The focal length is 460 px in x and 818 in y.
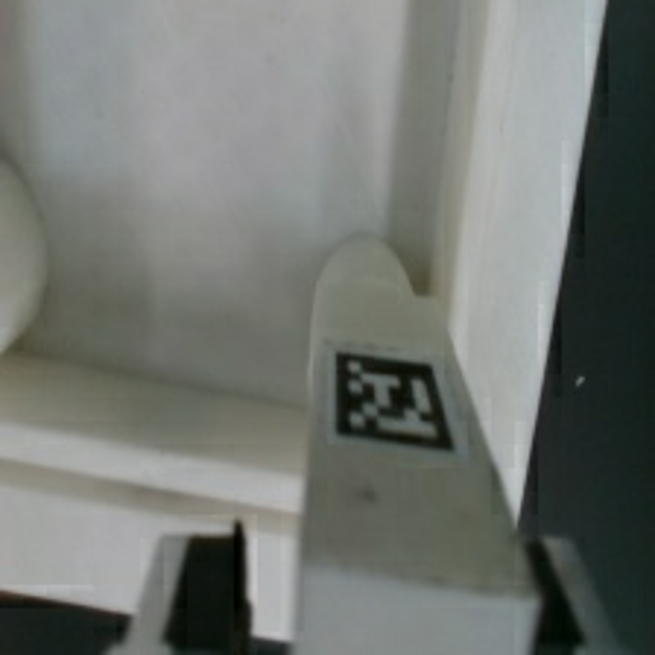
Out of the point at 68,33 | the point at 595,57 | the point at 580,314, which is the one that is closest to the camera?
the point at 595,57

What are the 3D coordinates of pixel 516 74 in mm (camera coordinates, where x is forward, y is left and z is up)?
(109, -43, 33)

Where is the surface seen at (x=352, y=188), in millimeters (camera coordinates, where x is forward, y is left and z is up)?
(140, -6, 23)

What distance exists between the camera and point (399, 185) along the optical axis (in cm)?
14.0

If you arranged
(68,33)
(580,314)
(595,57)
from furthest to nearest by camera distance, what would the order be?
1. (580,314)
2. (68,33)
3. (595,57)

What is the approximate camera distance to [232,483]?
13.0cm

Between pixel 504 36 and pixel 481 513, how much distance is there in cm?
6.8

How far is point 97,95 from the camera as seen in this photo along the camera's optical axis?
133 millimetres

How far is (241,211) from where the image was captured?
0.140 meters

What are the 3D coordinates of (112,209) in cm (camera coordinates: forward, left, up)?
(13.9, 6.6, 1.9)

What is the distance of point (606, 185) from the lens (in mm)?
144

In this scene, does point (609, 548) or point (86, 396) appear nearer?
point (86, 396)

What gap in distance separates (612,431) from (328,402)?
127 millimetres

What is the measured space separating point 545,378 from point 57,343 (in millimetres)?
159

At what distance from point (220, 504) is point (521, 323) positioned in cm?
8.7

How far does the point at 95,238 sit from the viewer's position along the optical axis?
0.141 meters

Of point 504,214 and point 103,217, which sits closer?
point 504,214

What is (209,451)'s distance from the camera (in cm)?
13.0

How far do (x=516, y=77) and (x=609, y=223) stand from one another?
0.059m

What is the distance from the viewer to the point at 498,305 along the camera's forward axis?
12.0 centimetres

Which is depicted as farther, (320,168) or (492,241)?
(320,168)

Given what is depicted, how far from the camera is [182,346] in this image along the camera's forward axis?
148 mm
